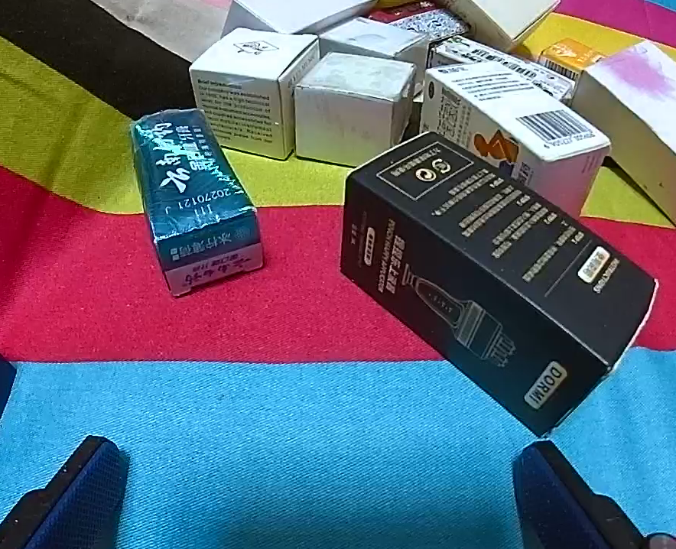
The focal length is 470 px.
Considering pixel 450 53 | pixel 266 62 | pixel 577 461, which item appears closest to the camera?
pixel 577 461

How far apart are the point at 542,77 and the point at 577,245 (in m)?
0.15

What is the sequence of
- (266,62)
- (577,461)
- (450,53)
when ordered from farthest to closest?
(450,53) → (266,62) → (577,461)

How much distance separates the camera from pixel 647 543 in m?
0.06

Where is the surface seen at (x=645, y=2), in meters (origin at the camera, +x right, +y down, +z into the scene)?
(0.241, -0.216, 0.264)

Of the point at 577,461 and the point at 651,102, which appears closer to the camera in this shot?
the point at 577,461

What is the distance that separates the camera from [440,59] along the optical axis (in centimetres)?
23.0

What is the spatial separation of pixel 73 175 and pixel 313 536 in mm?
155

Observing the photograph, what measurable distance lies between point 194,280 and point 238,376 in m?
0.04

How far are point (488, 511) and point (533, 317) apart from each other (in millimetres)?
52

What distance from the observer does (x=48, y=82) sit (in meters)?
0.15

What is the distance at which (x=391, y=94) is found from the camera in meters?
0.17

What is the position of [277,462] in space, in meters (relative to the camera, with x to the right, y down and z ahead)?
(-0.016, 0.049, 0.116)

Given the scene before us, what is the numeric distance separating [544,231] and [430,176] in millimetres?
35

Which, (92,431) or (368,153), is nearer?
(92,431)

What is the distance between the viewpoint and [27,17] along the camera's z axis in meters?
0.14

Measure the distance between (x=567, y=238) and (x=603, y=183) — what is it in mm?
117

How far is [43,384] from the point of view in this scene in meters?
0.12

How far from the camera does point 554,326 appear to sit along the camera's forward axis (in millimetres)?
100

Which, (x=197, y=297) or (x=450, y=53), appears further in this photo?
(x=450, y=53)

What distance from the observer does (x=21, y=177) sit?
0.469 ft

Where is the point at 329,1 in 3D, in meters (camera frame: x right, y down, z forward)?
(-0.003, -0.141, 0.214)

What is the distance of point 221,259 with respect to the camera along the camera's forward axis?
0.14m
